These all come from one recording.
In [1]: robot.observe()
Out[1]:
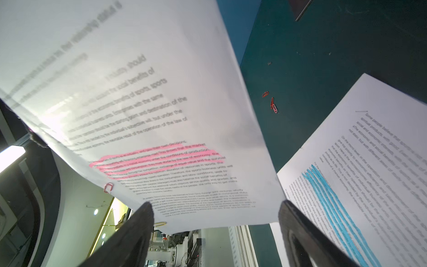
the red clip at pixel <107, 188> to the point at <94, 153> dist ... 66 millimetres
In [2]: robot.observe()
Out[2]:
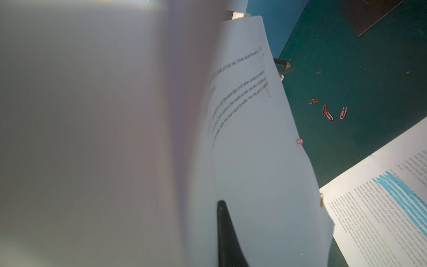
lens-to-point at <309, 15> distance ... 525 millimetres
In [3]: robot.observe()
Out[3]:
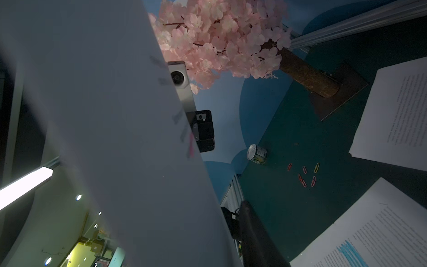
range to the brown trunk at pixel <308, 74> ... 447 millimetres
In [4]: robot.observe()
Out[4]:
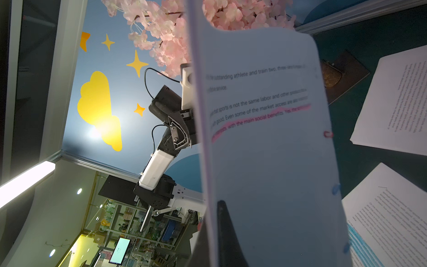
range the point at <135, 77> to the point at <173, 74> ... 434 millimetres
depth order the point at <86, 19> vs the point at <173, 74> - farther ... the point at <86, 19>
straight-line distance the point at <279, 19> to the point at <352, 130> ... 326 millimetres
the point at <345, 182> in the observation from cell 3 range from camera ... 367 millimetres
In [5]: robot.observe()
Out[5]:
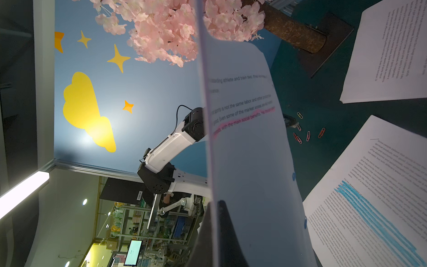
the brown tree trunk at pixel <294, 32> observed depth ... 430 millimetres
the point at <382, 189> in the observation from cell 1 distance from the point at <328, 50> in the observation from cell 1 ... 207 millimetres
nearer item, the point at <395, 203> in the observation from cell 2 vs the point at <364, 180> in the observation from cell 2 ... the point at <395, 203> in the observation from cell 2
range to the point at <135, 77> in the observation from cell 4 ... 736 millimetres
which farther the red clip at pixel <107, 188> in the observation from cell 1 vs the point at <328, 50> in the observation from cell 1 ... the point at <328, 50> in the observation from cell 1
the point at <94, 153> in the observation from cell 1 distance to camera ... 145 millimetres
